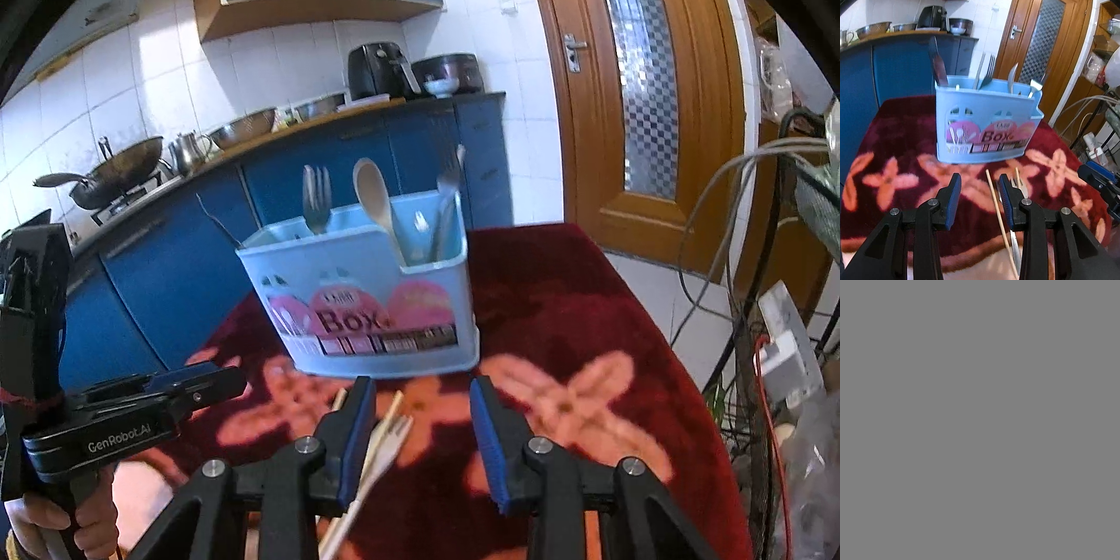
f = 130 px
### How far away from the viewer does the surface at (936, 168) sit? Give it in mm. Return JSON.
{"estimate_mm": 220}

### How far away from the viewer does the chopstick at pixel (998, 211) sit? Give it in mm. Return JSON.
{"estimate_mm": 177}

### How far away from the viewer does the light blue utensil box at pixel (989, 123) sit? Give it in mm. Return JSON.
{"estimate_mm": 191}

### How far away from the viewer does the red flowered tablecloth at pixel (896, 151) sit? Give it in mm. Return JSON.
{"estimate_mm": 227}

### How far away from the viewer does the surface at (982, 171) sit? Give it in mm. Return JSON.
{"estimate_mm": 234}

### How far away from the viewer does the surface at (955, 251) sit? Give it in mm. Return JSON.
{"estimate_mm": 124}

